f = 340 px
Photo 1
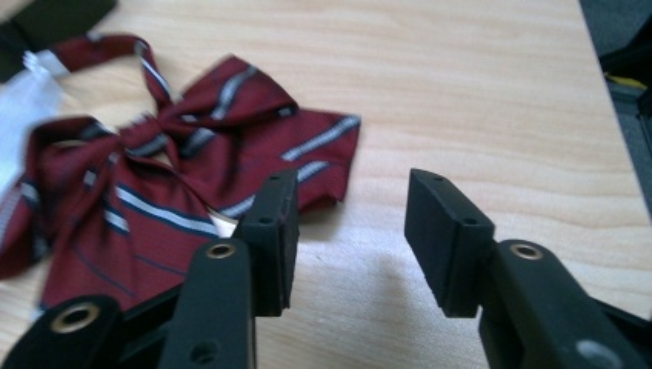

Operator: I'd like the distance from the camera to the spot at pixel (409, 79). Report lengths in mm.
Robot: 179 mm
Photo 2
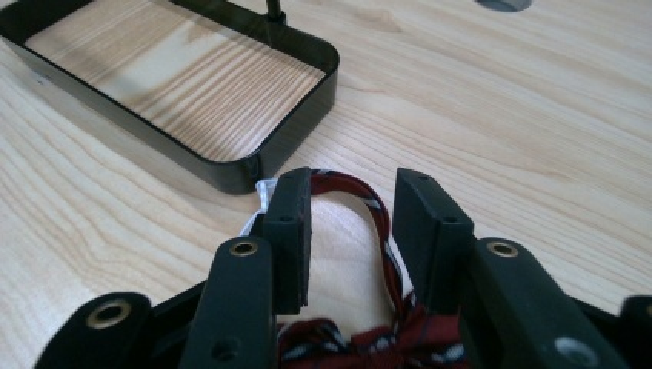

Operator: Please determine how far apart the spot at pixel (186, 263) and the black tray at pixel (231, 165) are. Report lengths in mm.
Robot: 51 mm
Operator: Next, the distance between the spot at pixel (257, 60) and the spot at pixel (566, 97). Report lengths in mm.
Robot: 197 mm
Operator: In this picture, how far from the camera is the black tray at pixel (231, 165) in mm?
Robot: 147 mm
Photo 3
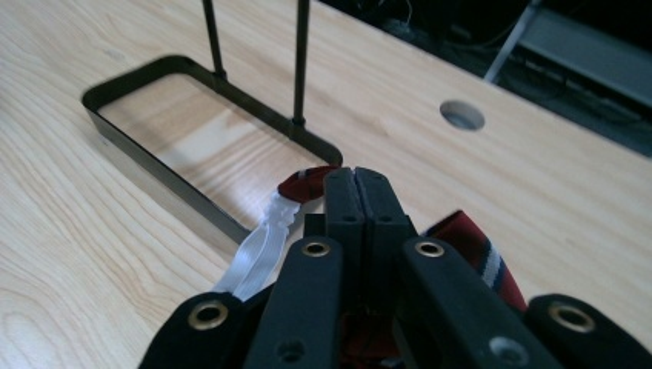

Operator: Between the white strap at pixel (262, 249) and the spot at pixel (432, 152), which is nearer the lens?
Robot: the white strap at pixel (262, 249)
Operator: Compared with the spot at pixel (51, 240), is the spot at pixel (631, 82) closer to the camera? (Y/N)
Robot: N
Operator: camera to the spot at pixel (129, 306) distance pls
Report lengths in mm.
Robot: 197 mm
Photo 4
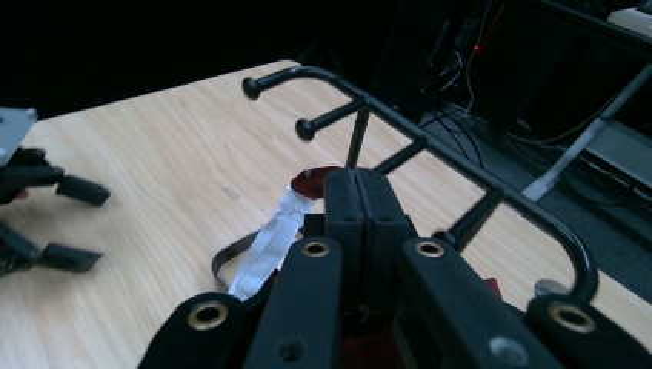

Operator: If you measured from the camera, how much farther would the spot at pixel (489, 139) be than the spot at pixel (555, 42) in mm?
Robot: 539 mm
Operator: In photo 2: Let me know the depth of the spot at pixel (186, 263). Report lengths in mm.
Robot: 155 mm
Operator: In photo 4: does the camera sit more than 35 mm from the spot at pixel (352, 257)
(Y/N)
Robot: Y
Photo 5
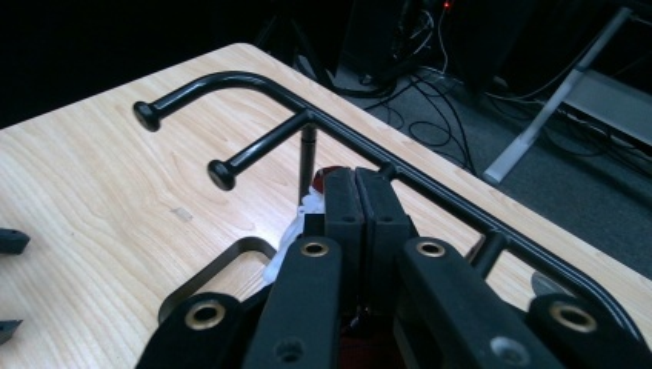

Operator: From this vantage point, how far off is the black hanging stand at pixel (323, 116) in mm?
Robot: 145 mm
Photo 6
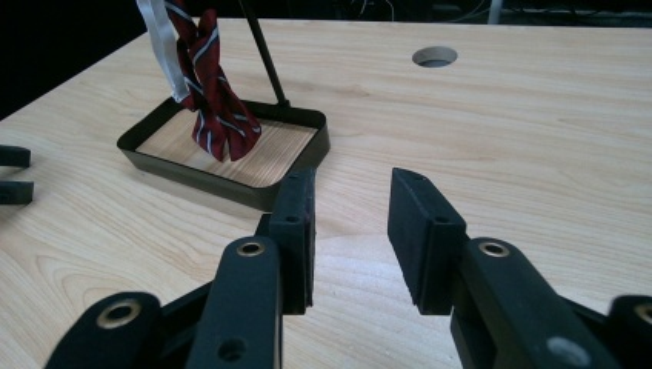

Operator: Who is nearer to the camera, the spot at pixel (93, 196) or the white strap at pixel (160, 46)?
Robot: the white strap at pixel (160, 46)
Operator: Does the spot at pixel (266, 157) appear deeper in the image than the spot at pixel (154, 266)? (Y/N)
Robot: Y
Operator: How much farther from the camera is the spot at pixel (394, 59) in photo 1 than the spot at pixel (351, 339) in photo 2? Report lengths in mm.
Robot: 54 mm
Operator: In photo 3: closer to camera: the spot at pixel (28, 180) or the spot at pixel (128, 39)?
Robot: the spot at pixel (28, 180)
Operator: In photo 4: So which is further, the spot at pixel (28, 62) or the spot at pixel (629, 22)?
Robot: the spot at pixel (629, 22)
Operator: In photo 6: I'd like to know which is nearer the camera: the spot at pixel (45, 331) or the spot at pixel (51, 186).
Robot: the spot at pixel (45, 331)
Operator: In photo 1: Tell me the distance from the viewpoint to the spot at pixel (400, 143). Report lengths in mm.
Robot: 156 mm
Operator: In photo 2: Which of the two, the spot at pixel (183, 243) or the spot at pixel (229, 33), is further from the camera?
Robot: the spot at pixel (229, 33)
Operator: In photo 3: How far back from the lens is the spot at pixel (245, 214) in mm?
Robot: 238 mm
